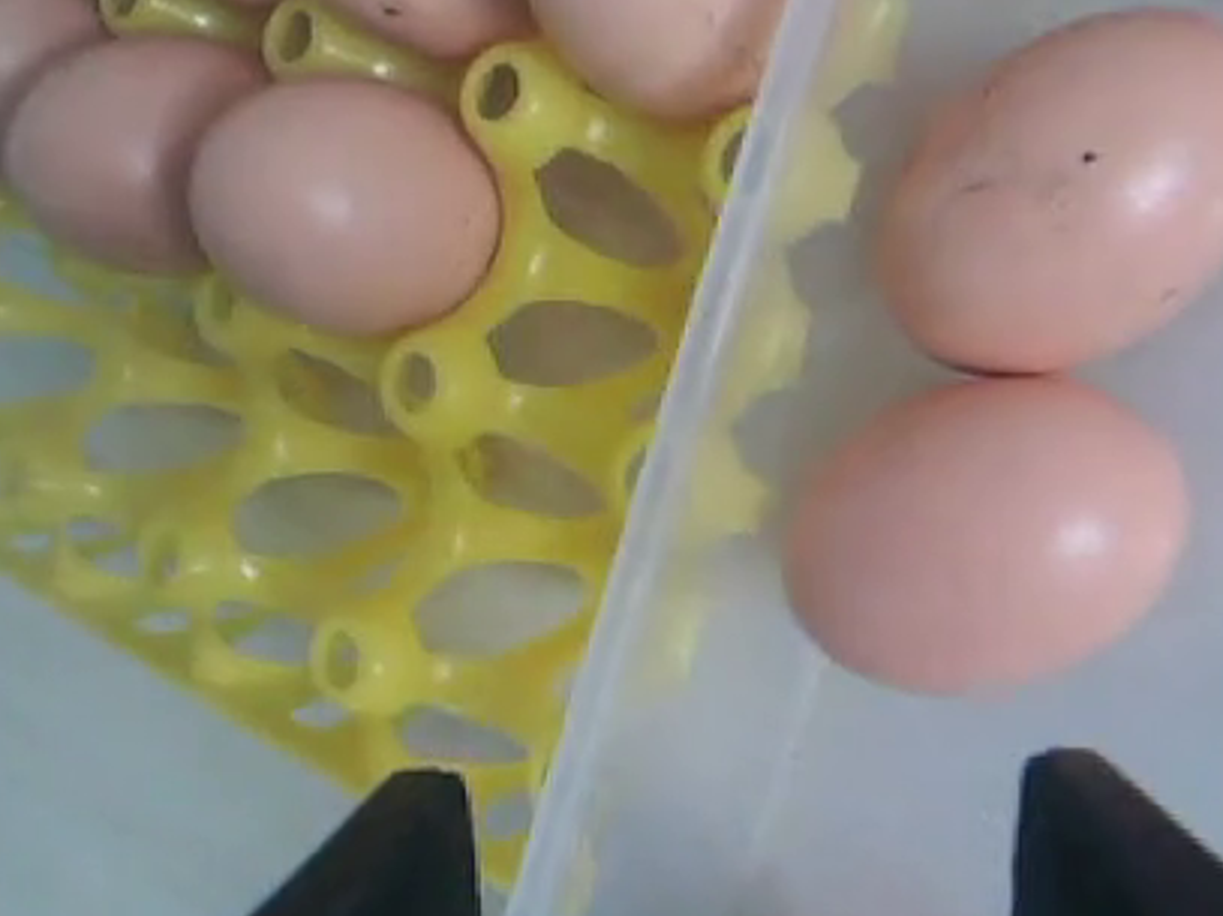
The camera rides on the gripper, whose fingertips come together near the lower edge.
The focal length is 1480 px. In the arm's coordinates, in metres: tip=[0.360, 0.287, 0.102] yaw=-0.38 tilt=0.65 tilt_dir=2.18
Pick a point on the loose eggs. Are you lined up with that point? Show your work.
Loose eggs: at (984, 533)
Where the gripper would land if it went straight down: (1148, 679)
Gap right in the picture ~ -0.011 m
Gap up in the picture ~ 0.024 m
Picture right, in the arm's axes = (cos(yaw), sin(yaw)) = (cos(-0.38), sin(-0.38)) = (0.929, -0.371)
Picture up, in the arm's axes = (-sin(yaw), cos(yaw)) = (0.371, 0.929)
Move = gap right * picture right + gap up * picture up = -0.011 * (0.929, -0.371) + 0.024 * (0.371, 0.929) = (-0.001, 0.026) m
New position = tip + move = (0.360, 0.287) + (-0.001, 0.026) = (0.359, 0.313) m
Length of the move = sqrt((-0.001)**2 + 0.026**2) = 0.026 m
Lined up (within 0.02 m)? 0.026 >= 0.02, so no
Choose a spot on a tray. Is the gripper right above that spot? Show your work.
Tray: at (338, 548)
Where the gripper would land if it went straight down: (1148, 679)
Gap right in the picture ~ -0.146 m
Gap up in the picture ~ 0.013 m
Picture right, in the arm's axes = (cos(yaw), sin(yaw)) = (cos(-0.38), sin(-0.38)) = (0.929, -0.371)
Picture up, in the arm's axes = (-sin(yaw), cos(yaw)) = (0.371, 0.929)
Move = gap right * picture right + gap up * picture up = -0.146 * (0.929, -0.371) + 0.013 * (0.371, 0.929) = (-0.131, 0.066) m
New position = tip + move = (0.360, 0.287) + (-0.131, 0.066) = (0.229, 0.353) m
Length of the move = sqrt((-0.131)**2 + 0.066**2) = 0.147 m
Lined up (within 0.02 m)? 0.147 >= 0.02, so no
